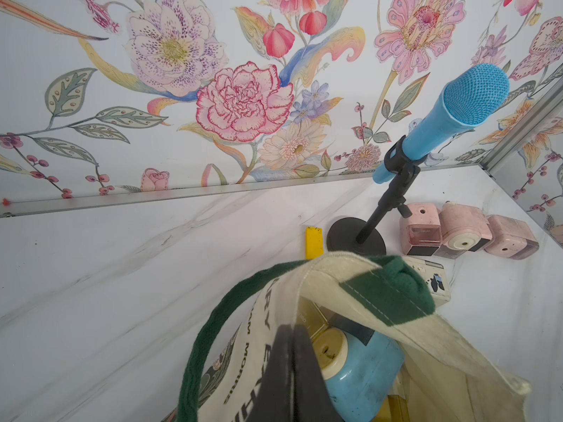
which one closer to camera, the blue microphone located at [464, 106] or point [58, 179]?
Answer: The blue microphone located at [464, 106].
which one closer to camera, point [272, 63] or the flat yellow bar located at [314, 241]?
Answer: Point [272, 63].
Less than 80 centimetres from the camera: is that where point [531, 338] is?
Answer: Yes.
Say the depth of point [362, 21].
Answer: 33.0 centimetres.
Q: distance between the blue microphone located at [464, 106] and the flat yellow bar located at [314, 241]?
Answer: 27.3 centimetres.
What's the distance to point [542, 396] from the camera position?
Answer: 33.3 centimetres.
